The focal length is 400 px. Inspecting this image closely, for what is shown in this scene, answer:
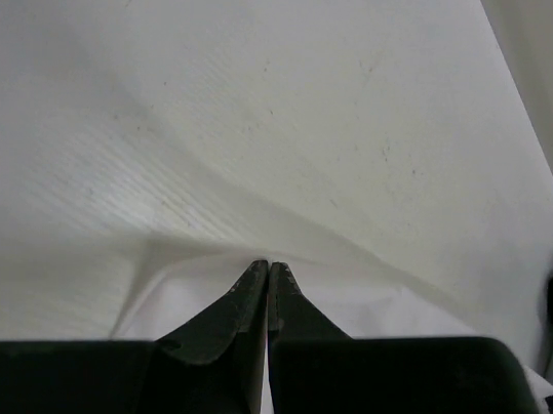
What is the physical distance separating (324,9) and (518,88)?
1.078 ft

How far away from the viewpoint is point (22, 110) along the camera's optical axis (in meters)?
0.156

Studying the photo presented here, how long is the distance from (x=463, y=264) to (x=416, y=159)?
0.450ft

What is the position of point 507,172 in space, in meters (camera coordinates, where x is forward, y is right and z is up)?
(0.454, 0.264, 0.039)

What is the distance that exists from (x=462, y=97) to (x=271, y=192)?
245 mm

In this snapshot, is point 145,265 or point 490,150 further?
point 490,150

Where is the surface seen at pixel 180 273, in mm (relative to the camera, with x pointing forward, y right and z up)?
(200, -48, -33)

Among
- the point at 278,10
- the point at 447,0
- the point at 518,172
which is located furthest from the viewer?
the point at 518,172

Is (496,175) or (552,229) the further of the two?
(552,229)

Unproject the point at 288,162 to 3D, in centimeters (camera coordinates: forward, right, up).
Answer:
(24.3, 0.7, 2.7)

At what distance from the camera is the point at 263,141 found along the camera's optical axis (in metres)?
0.230

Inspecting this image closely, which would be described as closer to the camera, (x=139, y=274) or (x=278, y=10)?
(x=139, y=274)

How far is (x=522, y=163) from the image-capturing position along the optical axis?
1.581 ft

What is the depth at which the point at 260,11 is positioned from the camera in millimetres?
226

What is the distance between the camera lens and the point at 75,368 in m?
0.031

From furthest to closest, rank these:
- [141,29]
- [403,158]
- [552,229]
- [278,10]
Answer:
[552,229], [403,158], [278,10], [141,29]

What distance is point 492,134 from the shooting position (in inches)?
16.71

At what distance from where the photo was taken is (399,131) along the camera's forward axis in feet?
1.033

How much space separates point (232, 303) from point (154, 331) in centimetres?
11.2

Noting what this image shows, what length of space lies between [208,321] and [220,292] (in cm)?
13.0

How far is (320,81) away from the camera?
0.844ft

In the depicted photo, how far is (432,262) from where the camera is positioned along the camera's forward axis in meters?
0.356

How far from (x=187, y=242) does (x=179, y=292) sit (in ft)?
0.084
